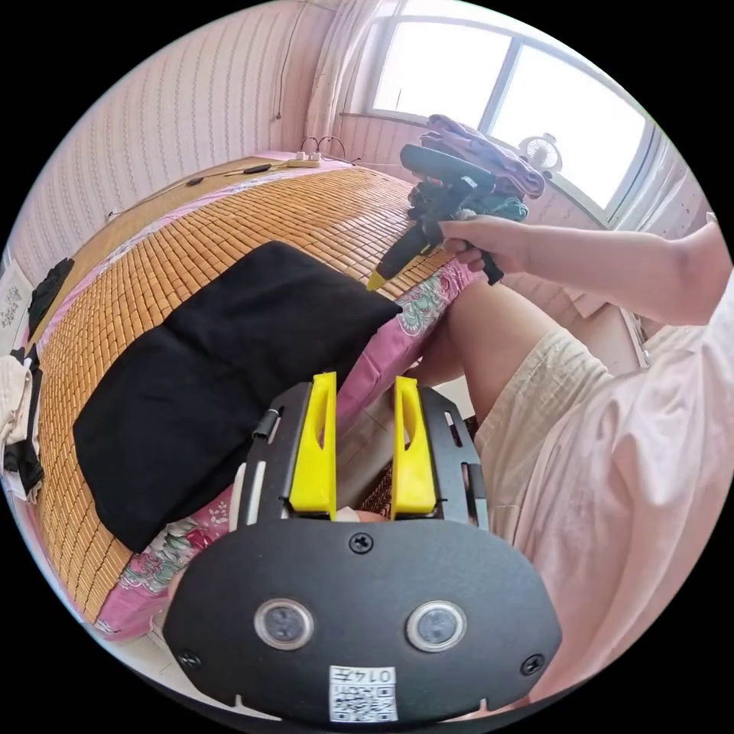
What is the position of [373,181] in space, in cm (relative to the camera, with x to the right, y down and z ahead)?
(1.2, -86.8, 73.6)

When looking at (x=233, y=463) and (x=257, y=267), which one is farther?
(x=257, y=267)

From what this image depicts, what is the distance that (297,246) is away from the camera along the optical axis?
402mm

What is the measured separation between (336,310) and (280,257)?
153 millimetres

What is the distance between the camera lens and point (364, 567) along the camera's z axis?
0.039 m

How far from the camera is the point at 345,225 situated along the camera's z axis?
0.474m

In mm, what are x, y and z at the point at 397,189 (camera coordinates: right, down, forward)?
(118, -806, 726)

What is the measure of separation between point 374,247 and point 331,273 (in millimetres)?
191

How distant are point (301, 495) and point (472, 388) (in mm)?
315

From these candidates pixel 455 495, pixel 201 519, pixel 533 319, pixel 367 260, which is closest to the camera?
pixel 455 495

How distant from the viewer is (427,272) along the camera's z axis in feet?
1.397

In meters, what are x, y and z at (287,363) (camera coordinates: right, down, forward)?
(-0.104, -0.014, 0.256)

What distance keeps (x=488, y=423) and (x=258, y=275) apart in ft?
1.292

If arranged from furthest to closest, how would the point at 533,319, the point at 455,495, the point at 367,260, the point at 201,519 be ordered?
1. the point at 367,260
2. the point at 533,319
3. the point at 201,519
4. the point at 455,495

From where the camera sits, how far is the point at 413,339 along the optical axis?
1.256 ft

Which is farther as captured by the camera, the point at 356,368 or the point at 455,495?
the point at 356,368

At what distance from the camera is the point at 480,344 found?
307mm

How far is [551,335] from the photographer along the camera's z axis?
0.706 ft

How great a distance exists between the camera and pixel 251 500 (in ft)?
0.187

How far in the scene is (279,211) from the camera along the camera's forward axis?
0.490 metres

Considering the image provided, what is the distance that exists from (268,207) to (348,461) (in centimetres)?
86.5

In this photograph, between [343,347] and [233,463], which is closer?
[233,463]

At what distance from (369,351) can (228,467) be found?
250 millimetres
